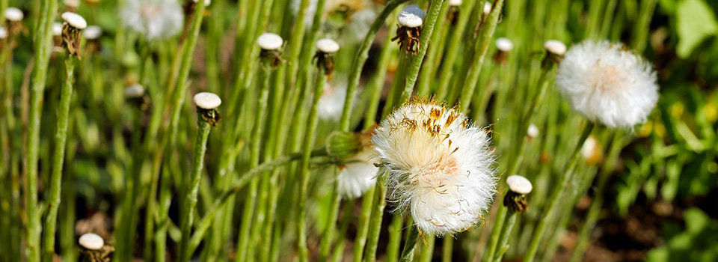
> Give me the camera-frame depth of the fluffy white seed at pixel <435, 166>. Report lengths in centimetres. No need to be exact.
24 cm
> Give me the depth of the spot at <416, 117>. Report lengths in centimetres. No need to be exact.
24 cm
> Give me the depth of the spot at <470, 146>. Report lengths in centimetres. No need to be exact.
24 cm
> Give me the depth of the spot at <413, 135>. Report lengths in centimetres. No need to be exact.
24 cm
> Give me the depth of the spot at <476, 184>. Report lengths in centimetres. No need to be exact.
24 cm
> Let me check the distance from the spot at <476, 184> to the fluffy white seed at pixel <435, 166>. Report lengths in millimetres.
13 mm
